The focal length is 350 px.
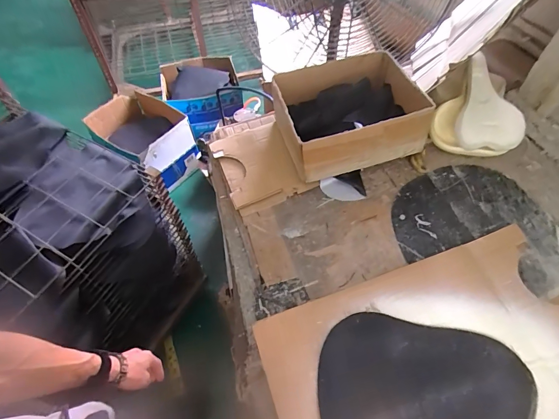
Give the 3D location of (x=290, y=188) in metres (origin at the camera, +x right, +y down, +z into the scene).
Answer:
(0.027, -0.053, 0.863)

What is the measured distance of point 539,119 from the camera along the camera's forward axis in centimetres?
91.3

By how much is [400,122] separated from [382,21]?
53.3 centimetres

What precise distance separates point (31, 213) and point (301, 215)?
0.693 metres

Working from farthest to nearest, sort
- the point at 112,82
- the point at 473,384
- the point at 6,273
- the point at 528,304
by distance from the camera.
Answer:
the point at 112,82 > the point at 6,273 > the point at 528,304 > the point at 473,384

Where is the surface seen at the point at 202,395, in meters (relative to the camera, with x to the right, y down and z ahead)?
(-0.300, 0.722, 1.350)

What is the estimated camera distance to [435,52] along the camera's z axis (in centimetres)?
107.4

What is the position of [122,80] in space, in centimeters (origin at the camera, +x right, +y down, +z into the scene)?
(-112.8, -92.8, 249.4)

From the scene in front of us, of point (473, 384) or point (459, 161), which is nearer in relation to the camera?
point (473, 384)

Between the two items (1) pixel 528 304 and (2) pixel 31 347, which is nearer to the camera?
(2) pixel 31 347

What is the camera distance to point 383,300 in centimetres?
69.8

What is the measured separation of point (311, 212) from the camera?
843mm

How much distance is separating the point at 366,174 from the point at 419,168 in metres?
0.140

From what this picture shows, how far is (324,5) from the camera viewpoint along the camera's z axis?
1.072m

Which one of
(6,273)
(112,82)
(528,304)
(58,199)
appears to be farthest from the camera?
(112,82)

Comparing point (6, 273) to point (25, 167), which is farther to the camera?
point (25, 167)

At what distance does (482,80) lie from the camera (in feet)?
2.834

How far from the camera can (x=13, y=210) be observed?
900mm

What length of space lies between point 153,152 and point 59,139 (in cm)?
64.5

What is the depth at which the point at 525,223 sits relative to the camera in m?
0.808

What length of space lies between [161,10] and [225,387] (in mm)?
2336

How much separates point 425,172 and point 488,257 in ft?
0.835

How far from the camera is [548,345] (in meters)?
0.632
